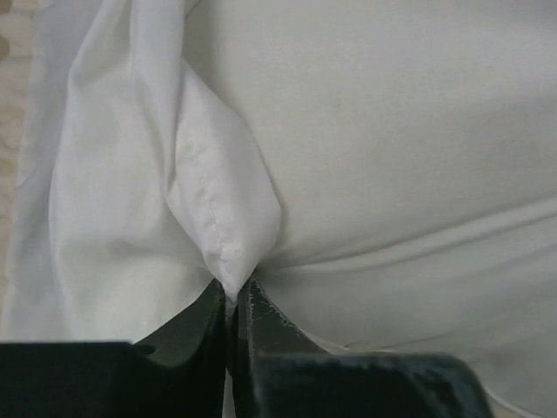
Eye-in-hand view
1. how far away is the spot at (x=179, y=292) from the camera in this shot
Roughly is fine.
13 cm
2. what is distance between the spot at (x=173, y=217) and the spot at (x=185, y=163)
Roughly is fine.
2 cm
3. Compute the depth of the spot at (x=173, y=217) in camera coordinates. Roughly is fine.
12 cm
